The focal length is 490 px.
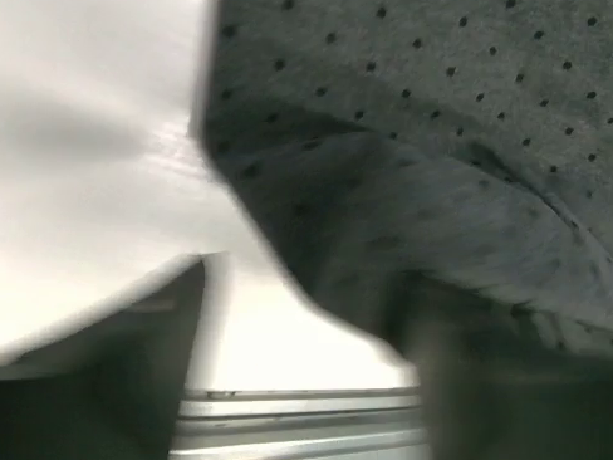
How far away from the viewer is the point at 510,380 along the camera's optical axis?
0.217 ft

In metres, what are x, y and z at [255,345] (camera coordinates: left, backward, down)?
(0.026, -0.254, 0.058)

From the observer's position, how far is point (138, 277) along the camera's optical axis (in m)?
0.205

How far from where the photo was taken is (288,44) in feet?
0.569

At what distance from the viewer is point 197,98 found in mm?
178

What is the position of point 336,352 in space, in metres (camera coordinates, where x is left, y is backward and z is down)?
(-0.017, -0.286, 0.070)

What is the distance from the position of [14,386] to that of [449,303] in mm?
76

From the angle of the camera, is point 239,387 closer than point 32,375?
No

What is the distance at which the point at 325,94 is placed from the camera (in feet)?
0.611

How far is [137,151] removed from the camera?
0.586ft

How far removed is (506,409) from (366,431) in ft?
0.979

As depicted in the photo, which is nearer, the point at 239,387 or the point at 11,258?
the point at 11,258

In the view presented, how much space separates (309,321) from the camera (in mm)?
264

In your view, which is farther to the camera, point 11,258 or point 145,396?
point 11,258

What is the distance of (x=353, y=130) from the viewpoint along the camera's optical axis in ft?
0.634

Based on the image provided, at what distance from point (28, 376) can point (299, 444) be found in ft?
0.921

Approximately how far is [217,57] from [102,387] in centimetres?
12.1
